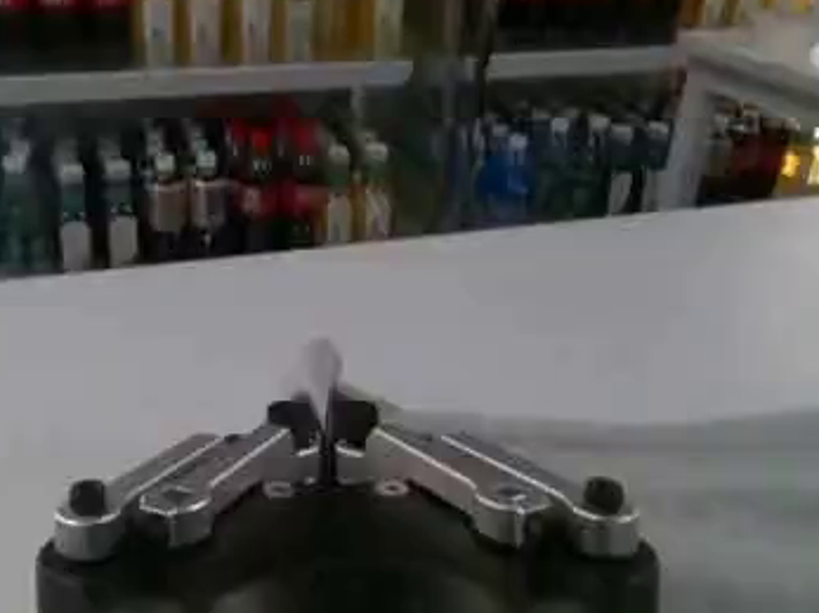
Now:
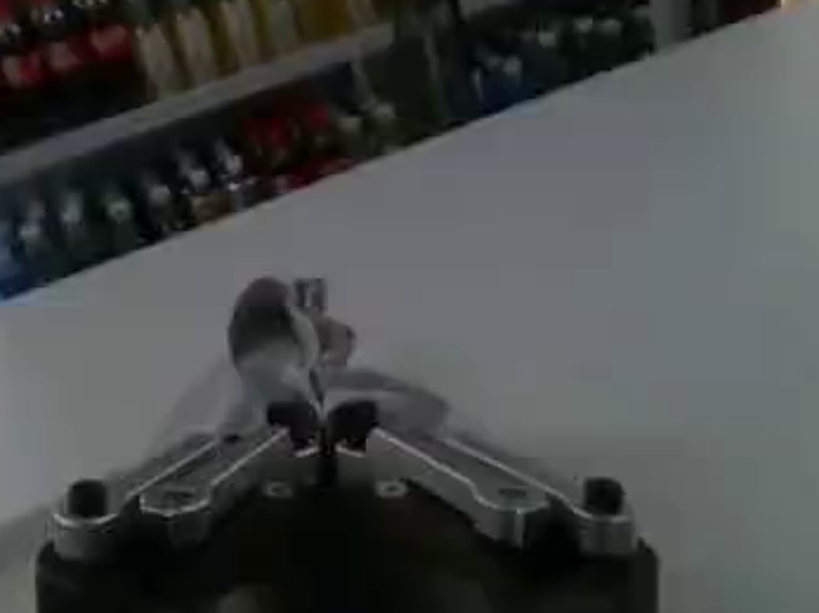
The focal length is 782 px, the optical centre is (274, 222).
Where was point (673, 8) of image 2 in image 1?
[696, 135]
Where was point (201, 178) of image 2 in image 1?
[168, 164]
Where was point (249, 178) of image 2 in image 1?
[219, 179]
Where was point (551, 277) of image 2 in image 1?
[642, 498]
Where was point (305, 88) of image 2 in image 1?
[299, 100]
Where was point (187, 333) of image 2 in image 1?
[142, 426]
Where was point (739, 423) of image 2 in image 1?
out of view
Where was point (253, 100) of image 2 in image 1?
[242, 96]
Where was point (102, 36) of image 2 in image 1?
out of view
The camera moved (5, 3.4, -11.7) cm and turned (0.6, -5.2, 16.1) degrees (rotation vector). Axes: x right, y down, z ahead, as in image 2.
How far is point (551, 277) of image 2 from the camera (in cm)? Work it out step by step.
In image 1: (642, 498)
Lens distortion: small
With the camera's turn undone = (642, 498) rotated by (-0.6, 5.2, -16.1) degrees = (802, 392)
Disparity in x = 802 - 551 = 251 px
Pixels from centre = 802 - 274 = 528 px
Depth = (focal length · move right - pixels from centre · move ahead) / disparity = (782 · 5 - 528 · (-11.7)) / 251 = (3910 - (-6177.6)) / 251 = 10087.6 / 251 = 40.2 cm
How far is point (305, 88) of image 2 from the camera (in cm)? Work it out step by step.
In image 1: (299, 100)
Lens distortion: small
With the camera's turn undone = (299, 100) rotated by (-0.6, 5.2, -16.1) degrees = (335, 96)
Disparity in x = 335 - 305 = 30 px
Pixels from centre = 335 - 274 = 61 px
Depth = (focal length · move right - pixels from centre · move ahead) / disparity = (782 · 5 - 61 · (-11.7)) / 30 = (3910 - (-713.7)) / 30 = 4623.7 / 30 = 154.1 cm
